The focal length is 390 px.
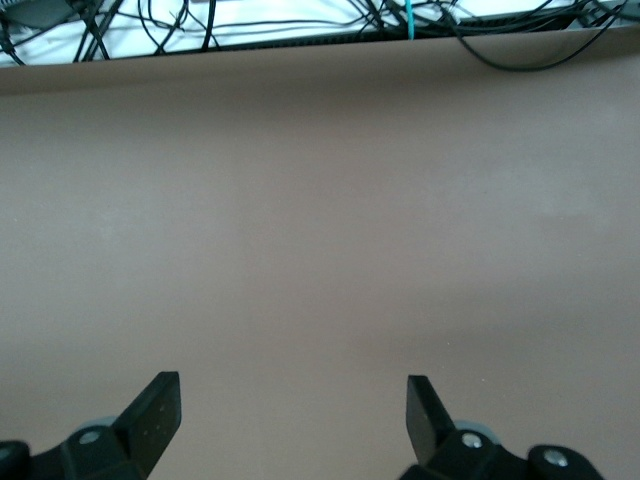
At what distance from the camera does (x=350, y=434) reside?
0.585 metres

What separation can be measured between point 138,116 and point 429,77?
447 mm

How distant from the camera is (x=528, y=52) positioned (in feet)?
1.968

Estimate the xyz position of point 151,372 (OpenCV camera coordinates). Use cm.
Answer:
(-25.6, 19.6, 57.5)

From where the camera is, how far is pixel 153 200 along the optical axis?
577 millimetres

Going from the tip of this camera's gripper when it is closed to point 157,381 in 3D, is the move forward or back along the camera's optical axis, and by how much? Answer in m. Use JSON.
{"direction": "back", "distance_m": 0.024}

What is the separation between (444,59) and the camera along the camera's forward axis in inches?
23.44

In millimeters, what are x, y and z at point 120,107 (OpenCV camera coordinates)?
(-303, -201, 576)

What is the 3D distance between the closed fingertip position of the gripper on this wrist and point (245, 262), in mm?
431

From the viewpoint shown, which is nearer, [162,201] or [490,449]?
[490,449]

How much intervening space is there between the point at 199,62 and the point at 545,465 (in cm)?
63.3

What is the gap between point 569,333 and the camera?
0.599 m

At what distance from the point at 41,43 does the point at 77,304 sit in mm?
393

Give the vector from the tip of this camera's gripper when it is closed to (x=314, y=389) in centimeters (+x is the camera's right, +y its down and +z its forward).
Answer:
(-0.1, 16.4, 42.0)

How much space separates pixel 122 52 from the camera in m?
0.577

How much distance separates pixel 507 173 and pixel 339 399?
0.433 metres

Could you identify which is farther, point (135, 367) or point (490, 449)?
point (135, 367)

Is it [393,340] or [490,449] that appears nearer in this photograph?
[490,449]

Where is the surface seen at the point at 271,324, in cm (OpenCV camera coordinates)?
(-7.7, 12.5, 58.2)

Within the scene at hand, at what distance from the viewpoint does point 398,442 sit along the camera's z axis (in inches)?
23.13

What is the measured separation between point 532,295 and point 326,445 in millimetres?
392

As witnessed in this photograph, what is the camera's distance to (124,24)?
0.577 m

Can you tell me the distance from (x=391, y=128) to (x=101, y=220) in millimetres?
458

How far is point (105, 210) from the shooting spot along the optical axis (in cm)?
57.4

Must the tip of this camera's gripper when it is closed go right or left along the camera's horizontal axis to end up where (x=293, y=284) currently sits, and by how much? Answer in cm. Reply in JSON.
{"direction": "left", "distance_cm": 3.3}
